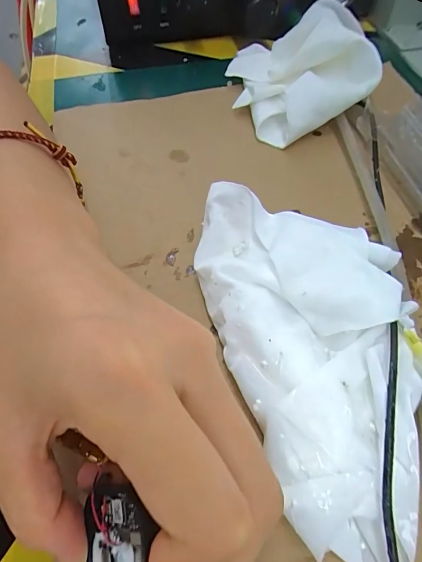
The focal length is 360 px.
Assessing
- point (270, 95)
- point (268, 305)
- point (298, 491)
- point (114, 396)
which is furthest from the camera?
point (270, 95)

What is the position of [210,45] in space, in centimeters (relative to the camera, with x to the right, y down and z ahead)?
(0.0, -19.8, 30.6)

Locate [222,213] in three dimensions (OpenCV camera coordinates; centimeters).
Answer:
(0.5, -3.1, 16.8)

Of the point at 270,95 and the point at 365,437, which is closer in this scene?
the point at 365,437

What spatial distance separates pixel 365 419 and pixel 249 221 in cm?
9.7

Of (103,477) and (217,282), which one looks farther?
(217,282)

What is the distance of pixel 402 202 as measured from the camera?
209 millimetres

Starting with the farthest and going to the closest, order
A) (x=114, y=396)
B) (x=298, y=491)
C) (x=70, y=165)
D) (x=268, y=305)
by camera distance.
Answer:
(x=70, y=165), (x=268, y=305), (x=298, y=491), (x=114, y=396)

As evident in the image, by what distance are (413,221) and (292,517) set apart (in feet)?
0.545

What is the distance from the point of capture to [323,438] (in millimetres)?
125

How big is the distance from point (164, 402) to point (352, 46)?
0.843 ft

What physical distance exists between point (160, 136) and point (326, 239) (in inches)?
5.48

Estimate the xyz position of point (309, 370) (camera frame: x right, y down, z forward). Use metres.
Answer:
(0.038, 0.034, 0.137)

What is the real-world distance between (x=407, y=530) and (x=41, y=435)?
11.9 cm

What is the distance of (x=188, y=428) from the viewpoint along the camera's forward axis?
0.274 feet

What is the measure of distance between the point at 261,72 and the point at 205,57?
0.078 meters

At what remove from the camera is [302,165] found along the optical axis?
241mm

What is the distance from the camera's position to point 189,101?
0.268m

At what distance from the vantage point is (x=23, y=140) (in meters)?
0.168

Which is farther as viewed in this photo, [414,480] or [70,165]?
[70,165]

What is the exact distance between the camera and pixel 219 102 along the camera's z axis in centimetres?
26.5

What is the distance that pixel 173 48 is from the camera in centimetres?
31.8

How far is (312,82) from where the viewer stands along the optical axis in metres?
0.240
